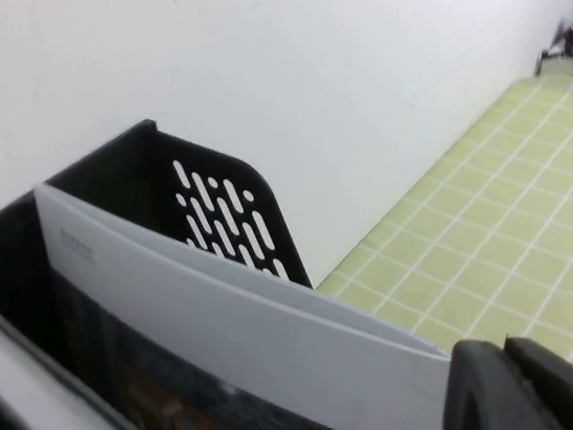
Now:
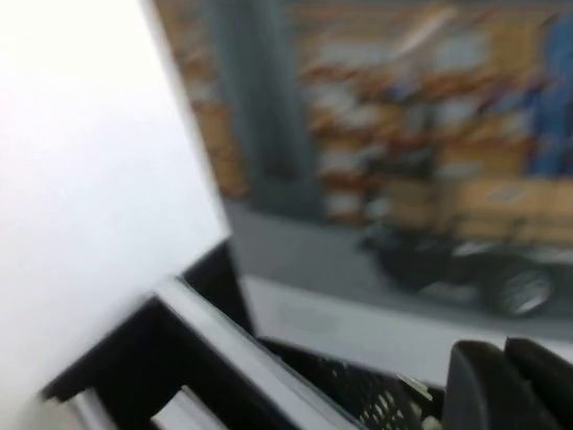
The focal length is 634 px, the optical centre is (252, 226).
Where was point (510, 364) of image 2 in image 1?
on the gripper
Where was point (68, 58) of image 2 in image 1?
out of view
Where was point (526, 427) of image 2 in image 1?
on the gripper
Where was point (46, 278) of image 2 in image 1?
out of view
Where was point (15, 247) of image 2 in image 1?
out of view
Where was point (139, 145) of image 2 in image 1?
out of view
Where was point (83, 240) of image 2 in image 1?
out of view
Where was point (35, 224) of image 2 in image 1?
out of view
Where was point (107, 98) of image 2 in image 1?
out of view
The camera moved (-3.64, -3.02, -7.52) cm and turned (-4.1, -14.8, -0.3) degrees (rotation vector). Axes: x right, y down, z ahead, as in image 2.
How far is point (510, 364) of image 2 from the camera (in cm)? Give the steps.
In image 1: it moves with the camera, so can't triangulate
Depth ≈ 10.2 cm
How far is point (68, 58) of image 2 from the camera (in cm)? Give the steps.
In image 1: out of view, so can't triangulate
Depth ≈ 33.2 cm
